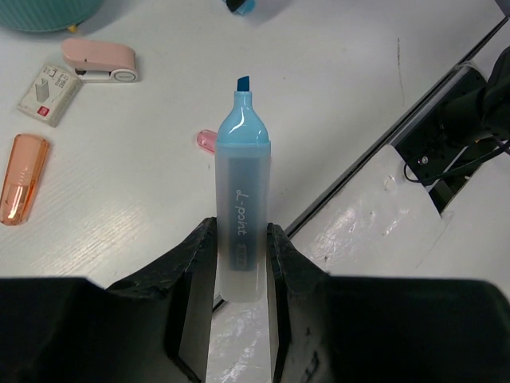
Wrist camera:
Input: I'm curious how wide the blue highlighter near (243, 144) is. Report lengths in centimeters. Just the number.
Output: 2.2
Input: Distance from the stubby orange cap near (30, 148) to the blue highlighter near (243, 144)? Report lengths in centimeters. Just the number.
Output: 25.8
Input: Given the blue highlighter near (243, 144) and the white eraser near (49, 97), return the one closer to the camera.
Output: blue highlighter
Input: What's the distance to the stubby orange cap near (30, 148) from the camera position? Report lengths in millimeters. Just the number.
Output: 285
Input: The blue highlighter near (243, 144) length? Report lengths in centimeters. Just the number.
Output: 10.2
